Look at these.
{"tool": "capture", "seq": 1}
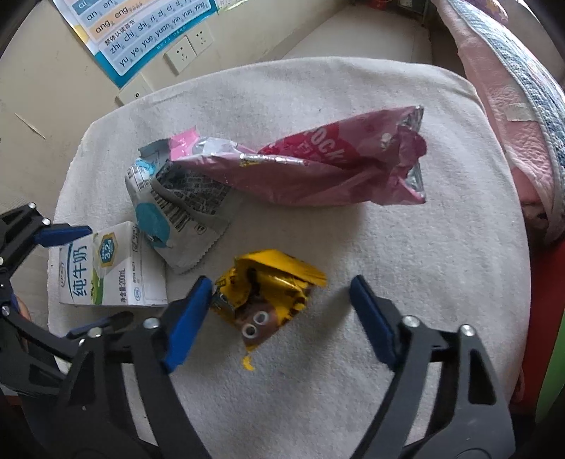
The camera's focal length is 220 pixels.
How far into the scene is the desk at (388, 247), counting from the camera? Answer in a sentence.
The image puts the desk at (388, 247) at a depth of 121 mm.
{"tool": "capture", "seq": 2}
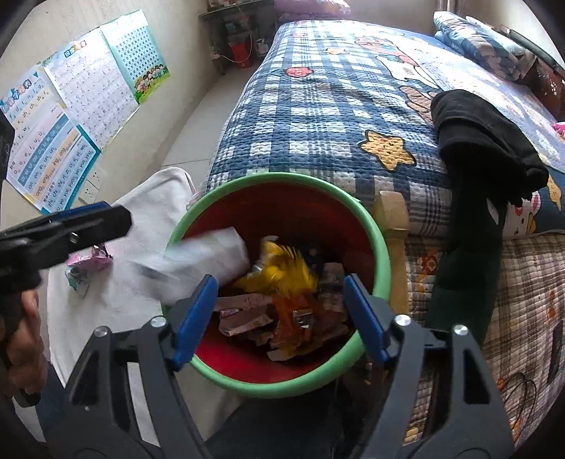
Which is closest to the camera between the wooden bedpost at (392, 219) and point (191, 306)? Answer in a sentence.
Comparing the wooden bedpost at (392, 219) with point (191, 306), the nearer to the camera is point (191, 306).
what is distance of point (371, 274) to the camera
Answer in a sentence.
The depth of point (371, 274) is 187 mm.
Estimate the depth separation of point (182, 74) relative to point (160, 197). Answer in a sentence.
The distance from the camera to point (182, 74) minus the distance to point (160, 197) comes out to 822 mm.
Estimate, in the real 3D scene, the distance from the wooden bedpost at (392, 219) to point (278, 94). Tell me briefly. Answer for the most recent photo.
Straight-line distance, the wooden bedpost at (392, 219) to point (278, 94): 385 mm.
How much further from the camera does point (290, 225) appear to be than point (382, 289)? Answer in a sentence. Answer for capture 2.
Point (290, 225) is more remote from the camera than point (382, 289) by 172 mm.
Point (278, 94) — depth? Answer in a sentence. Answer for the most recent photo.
In camera coordinates, point (278, 94) has a depth of 425 mm.
